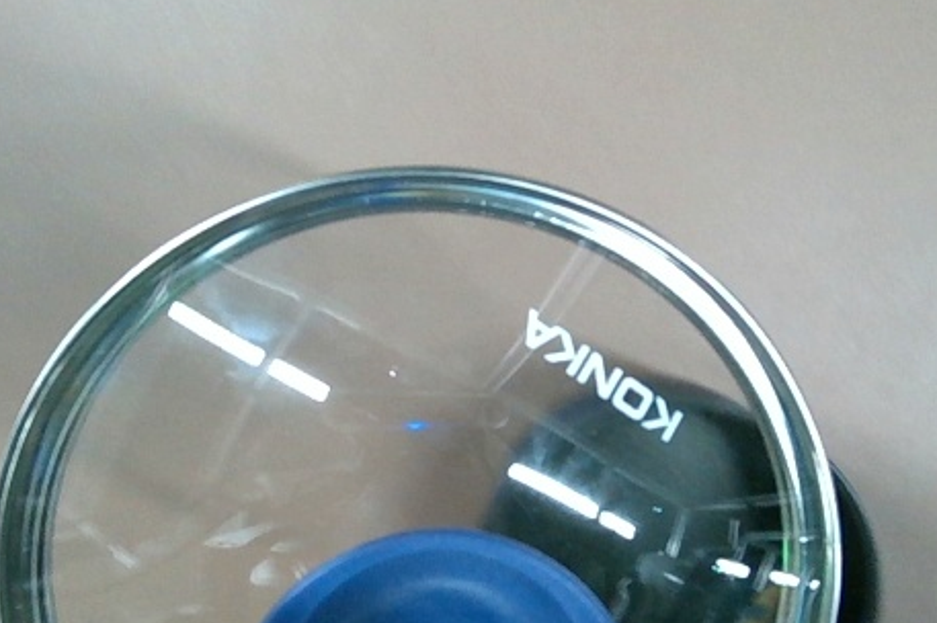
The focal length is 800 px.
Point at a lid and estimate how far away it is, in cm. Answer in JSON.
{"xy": [406, 380], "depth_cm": 35.8}
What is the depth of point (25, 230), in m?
0.386
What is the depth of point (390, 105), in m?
0.373
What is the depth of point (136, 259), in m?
0.388
